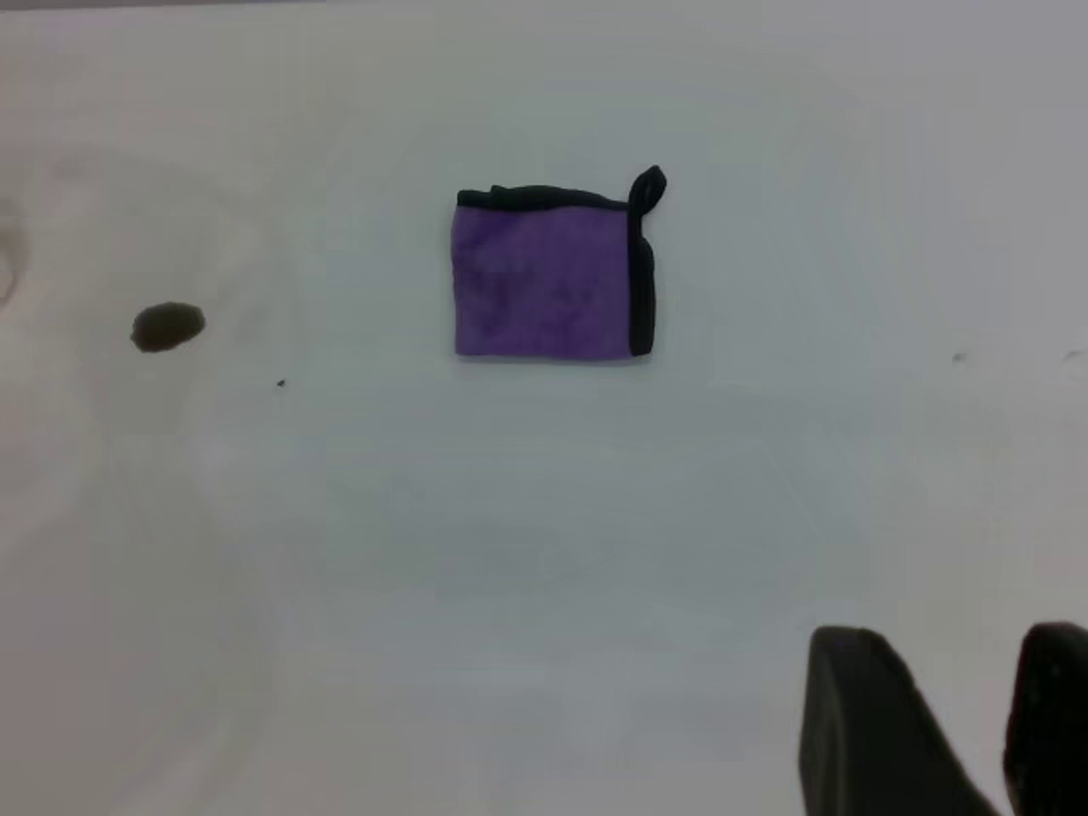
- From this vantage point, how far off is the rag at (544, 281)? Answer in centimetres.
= 60.2
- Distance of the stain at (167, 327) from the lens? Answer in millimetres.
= 605
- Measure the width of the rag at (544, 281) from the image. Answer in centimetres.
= 11.8
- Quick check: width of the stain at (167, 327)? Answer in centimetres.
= 4.2
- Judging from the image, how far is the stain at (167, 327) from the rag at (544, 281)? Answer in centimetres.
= 22.1
